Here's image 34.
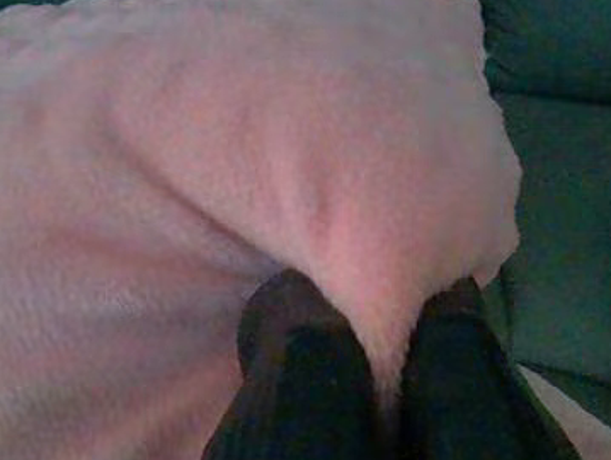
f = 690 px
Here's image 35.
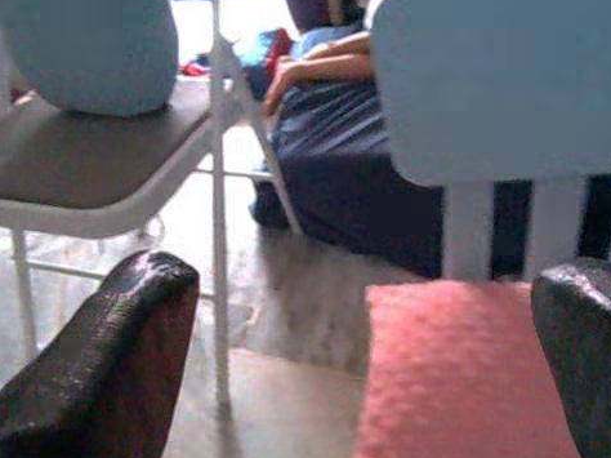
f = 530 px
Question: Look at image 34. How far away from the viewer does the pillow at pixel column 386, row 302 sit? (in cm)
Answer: 7.3

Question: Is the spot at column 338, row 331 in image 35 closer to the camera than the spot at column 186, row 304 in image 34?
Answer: no

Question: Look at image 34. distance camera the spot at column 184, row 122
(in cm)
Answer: 10.0

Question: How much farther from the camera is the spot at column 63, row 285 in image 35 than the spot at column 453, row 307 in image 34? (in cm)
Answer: 104.2

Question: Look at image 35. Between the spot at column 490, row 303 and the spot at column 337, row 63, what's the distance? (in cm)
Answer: 75.7

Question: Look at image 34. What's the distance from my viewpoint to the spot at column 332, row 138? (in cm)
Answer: 8.6

